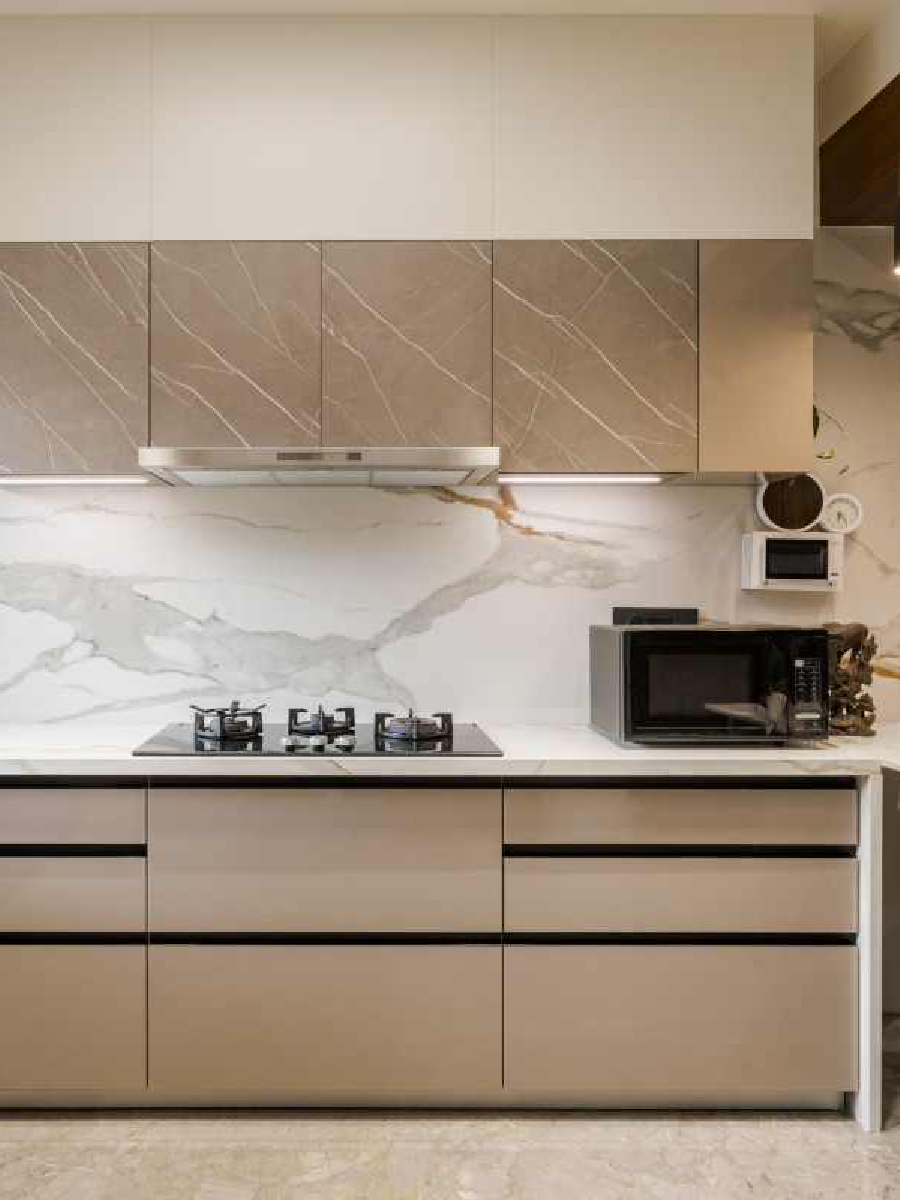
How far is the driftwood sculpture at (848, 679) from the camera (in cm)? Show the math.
Edges: (851, 623), (855, 736)
Physical span ~ 32.2 cm
Span in pixels = sqrt((855 - 851)**2 + (736 - 623)**2) = 113 px
Focal length ~ 890 px
Distance = focal length * physical span / span in pixels = 890 * 32.2 / 113 = 253.6 cm
